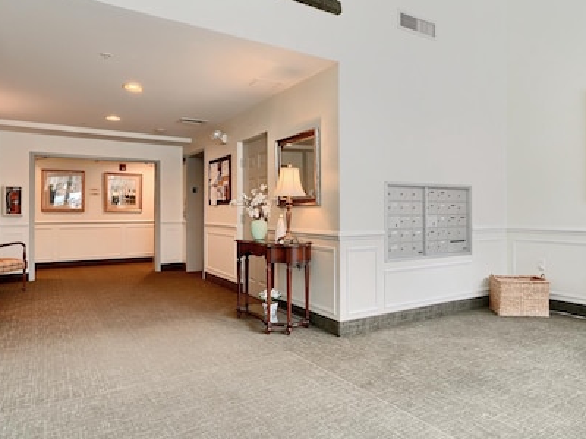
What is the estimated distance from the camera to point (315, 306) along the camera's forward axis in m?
4.36

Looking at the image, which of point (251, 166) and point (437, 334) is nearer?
point (437, 334)

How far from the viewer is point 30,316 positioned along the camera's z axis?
521 centimetres

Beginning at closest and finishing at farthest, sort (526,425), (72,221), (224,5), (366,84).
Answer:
(526,425), (224,5), (366,84), (72,221)

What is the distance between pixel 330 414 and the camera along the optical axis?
95.5 inches

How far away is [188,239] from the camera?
8697mm

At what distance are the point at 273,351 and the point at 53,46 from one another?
315 cm

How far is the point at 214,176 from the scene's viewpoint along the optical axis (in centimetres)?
716

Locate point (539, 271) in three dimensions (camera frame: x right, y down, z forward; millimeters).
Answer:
(2924, 617, 4709)

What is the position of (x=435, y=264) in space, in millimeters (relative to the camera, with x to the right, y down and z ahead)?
(1582, 491, 4540)

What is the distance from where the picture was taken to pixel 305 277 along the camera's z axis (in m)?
4.34

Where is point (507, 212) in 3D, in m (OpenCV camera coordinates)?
(2.71, -0.08, 5.06)

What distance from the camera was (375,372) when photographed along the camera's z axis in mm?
3028

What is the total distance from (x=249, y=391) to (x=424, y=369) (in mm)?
1236

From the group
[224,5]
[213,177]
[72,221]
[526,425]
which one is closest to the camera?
[526,425]

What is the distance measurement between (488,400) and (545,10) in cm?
448

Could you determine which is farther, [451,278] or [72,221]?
[72,221]

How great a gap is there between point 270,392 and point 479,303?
3142 millimetres

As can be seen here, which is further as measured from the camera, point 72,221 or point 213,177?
point 72,221

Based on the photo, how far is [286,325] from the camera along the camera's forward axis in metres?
4.27

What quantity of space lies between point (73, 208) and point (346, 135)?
782 cm

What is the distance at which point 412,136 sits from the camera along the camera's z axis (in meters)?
4.33

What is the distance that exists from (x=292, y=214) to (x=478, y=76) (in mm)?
2745
